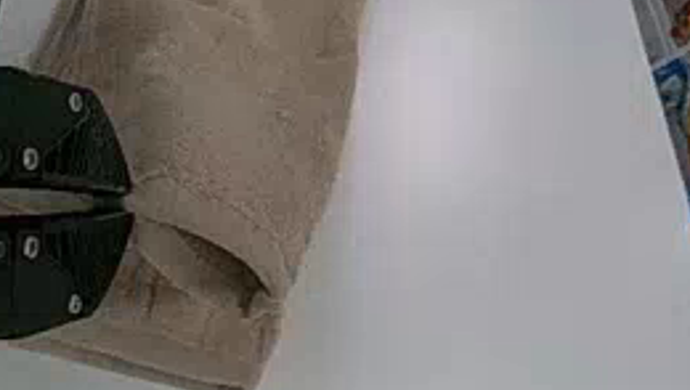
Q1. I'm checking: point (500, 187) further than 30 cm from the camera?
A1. Yep

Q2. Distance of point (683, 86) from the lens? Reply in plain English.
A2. 167.1 cm.

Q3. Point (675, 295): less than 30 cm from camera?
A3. Nope

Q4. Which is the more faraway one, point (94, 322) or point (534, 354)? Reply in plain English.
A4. Point (534, 354) is more distant.

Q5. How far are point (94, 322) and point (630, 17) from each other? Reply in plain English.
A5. ~64.3 cm

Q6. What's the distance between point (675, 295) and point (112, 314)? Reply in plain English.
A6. Best guess: 46.6 cm.

